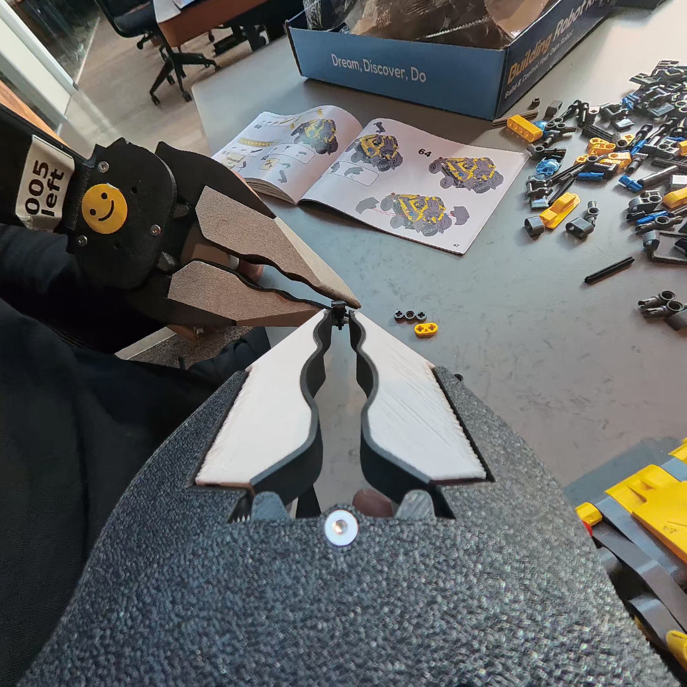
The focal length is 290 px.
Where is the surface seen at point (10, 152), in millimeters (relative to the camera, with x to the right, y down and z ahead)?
(-129, -74, 111)

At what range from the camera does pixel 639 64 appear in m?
0.272

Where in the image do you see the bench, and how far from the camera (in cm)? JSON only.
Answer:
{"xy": [483, 334], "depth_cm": 19.3}

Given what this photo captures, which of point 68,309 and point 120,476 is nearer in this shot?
point 120,476

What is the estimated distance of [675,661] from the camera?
3.69 inches

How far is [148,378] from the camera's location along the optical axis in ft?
0.843

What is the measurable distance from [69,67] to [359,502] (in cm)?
619.5

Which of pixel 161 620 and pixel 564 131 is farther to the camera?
pixel 564 131

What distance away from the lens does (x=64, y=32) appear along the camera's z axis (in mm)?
3894

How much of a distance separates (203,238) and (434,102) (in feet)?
1.037

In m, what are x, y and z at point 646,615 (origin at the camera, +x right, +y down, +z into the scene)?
(0.101, 0.091, 0.096)

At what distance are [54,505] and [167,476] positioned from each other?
13.5 cm

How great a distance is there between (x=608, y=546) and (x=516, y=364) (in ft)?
0.309

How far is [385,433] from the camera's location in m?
0.074

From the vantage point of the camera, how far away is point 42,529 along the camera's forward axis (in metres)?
0.132

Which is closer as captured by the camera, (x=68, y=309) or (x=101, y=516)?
(x=101, y=516)

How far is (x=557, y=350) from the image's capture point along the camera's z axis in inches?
6.97

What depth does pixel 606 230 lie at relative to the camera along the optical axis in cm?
20.5
